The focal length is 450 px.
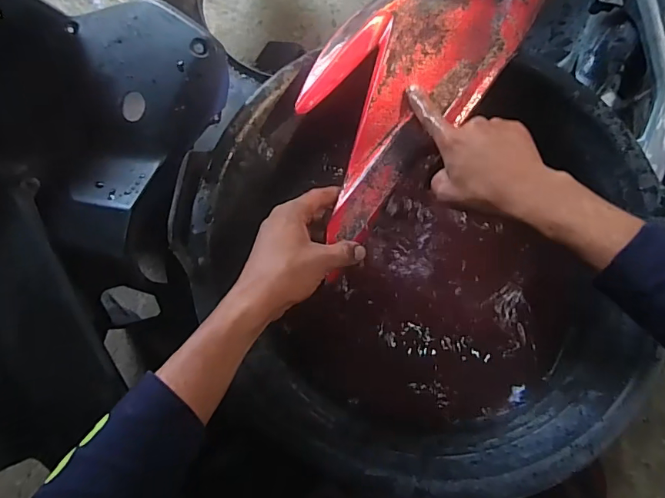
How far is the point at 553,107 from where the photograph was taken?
495 millimetres

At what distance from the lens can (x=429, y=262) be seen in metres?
0.517

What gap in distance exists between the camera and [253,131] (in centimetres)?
47.4

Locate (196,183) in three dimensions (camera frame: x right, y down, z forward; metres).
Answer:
(-0.128, -0.063, 0.442)

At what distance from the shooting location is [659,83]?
0.588 metres

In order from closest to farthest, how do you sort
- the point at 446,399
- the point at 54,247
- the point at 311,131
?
the point at 54,247, the point at 446,399, the point at 311,131

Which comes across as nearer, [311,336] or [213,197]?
[213,197]

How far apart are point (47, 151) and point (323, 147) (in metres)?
0.295

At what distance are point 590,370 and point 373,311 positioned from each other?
23.5 centimetres

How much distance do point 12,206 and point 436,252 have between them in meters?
0.436

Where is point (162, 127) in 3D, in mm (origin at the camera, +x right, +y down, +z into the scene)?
(-157, -113, 434)

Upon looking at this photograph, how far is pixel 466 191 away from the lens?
37.7 cm

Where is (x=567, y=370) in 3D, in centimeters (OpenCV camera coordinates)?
(25.4, 13.1, 46.5)

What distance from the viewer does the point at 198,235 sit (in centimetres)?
43.4

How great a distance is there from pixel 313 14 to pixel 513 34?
460mm

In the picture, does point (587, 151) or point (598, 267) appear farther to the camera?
point (587, 151)

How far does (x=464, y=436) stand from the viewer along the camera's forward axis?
44.3 centimetres

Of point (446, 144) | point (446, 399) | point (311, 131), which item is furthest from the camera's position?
point (311, 131)

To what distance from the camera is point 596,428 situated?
14.86 inches

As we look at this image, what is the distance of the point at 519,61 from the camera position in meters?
0.494

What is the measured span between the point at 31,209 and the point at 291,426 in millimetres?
323

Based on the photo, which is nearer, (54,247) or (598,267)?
(598,267)

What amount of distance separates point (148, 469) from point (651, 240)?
388 millimetres
